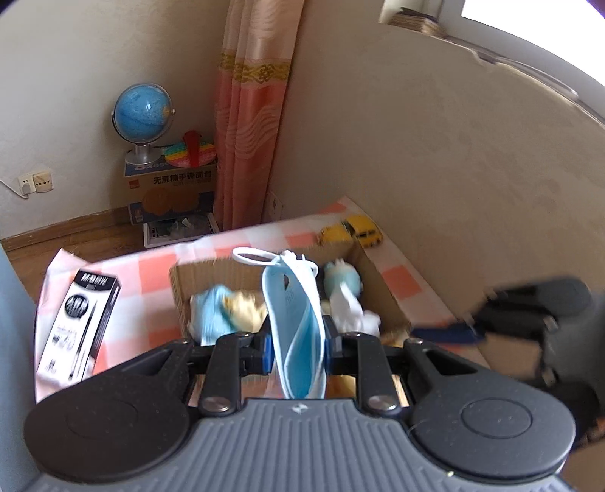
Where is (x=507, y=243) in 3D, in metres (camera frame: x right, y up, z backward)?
(0.281, 0.014, -0.304)

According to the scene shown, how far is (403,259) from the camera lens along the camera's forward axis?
0.46m

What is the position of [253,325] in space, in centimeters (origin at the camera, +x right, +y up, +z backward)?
(-4.4, -6.8, -26.2)

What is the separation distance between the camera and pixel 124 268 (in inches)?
13.00

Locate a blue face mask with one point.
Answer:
(298, 325)

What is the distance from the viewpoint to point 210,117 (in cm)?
100.4

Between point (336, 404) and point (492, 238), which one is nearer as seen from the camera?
point (336, 404)

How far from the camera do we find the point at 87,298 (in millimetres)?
266

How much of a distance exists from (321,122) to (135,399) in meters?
0.66

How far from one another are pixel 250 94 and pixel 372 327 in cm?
62.4

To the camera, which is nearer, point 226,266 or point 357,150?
point 226,266

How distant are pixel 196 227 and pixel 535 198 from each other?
1.04 metres

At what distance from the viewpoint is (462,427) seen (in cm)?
4.6

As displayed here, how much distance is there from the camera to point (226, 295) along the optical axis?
27.1 cm

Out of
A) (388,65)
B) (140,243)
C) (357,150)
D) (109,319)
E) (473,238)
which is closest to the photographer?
(109,319)

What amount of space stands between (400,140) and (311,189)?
0.31 metres

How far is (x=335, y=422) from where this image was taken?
0.180 feet

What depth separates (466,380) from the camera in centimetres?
5.8
